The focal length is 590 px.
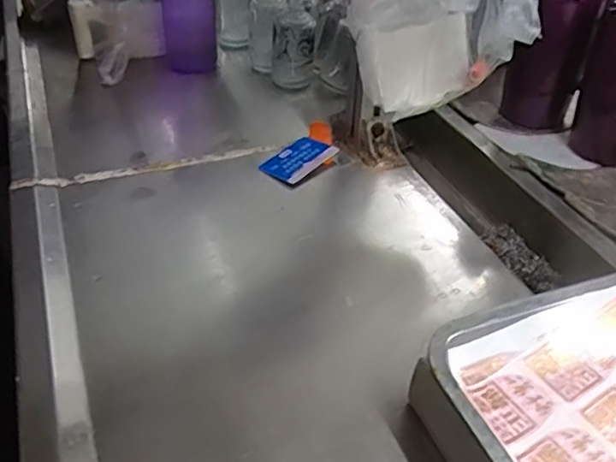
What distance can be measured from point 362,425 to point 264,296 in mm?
223

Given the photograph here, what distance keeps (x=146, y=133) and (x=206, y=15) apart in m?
0.202

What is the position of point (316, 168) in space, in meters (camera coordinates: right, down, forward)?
(0.010, -0.069, 0.651)

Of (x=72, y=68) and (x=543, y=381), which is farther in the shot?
(x=72, y=68)

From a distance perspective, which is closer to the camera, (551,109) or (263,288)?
(263,288)

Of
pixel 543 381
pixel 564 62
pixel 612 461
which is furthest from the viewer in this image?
pixel 564 62

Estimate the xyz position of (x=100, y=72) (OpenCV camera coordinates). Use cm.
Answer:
(-28.0, -21.4, 79.2)

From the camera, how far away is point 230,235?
0.569 m

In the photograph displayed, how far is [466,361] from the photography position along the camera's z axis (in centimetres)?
38.6

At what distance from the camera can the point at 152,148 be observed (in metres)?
0.736

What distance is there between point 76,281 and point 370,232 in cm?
29.4

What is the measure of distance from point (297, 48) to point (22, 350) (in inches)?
21.93

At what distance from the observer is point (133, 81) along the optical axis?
802 millimetres

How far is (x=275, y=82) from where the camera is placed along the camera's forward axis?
0.828m

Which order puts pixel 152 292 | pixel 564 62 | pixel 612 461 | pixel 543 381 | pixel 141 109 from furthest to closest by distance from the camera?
pixel 141 109 → pixel 564 62 → pixel 152 292 → pixel 543 381 → pixel 612 461

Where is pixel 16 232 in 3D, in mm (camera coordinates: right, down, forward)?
(-265, 1, 534)

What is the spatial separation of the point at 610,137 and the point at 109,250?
519 millimetres

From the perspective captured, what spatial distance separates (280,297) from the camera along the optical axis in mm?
617

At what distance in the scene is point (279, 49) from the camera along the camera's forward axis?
32.19 inches

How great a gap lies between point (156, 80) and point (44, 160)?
227mm

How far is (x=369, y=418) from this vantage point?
0.415m

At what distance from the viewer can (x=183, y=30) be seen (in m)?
0.828

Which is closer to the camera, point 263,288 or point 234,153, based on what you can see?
point 263,288
